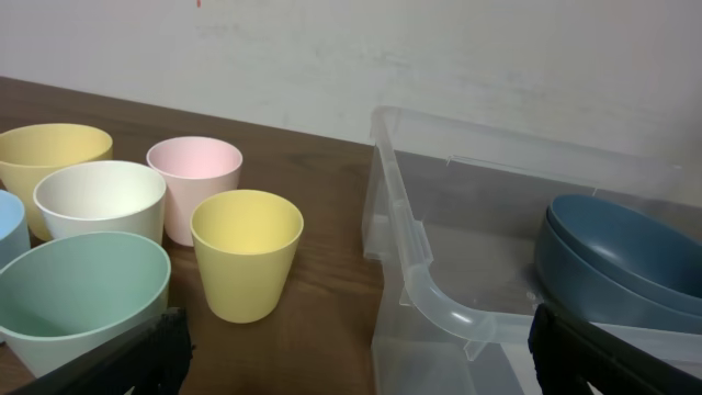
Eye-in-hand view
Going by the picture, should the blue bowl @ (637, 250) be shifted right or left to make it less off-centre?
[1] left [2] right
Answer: 1
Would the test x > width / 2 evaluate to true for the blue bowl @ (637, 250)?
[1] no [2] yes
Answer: 2
